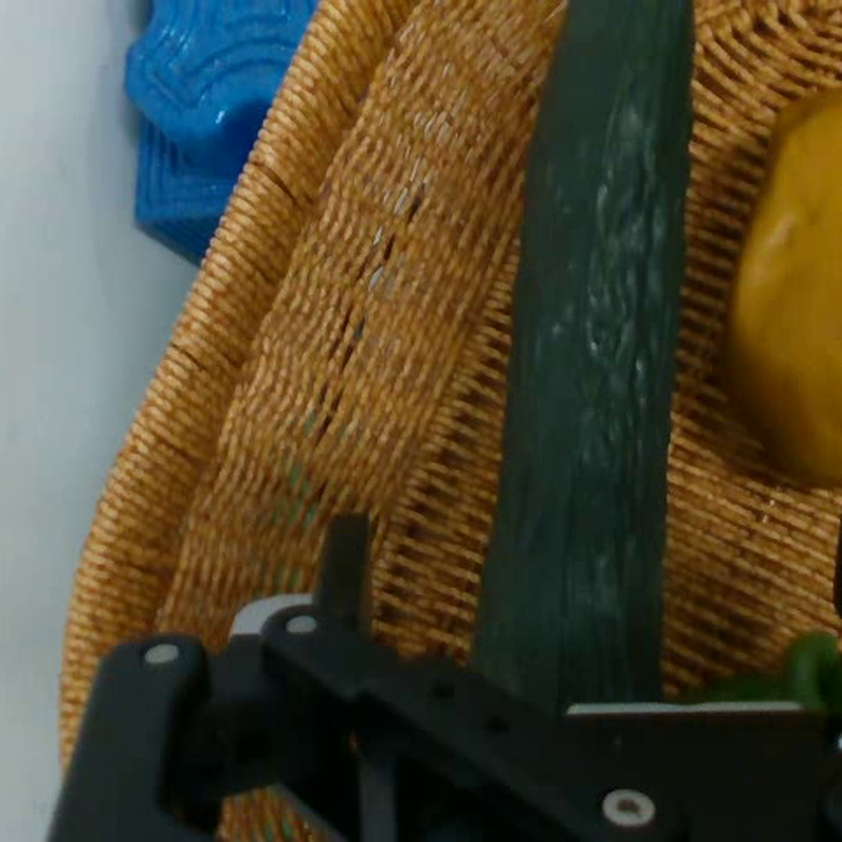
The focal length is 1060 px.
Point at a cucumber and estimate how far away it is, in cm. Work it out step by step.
Location: (593, 385)
Endpoints: (512, 349), (673, 358)
Size in the image = √((673 - 512)² + (358 - 349)²) = 161 px
Physical size ≈ 3.3 cm
Distance from the camera = focal length × physical size / size in the image = 1060 × 3.3 / 161 = 21.7 cm
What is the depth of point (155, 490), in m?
0.253
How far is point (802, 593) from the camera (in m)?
0.270
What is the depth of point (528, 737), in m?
0.106
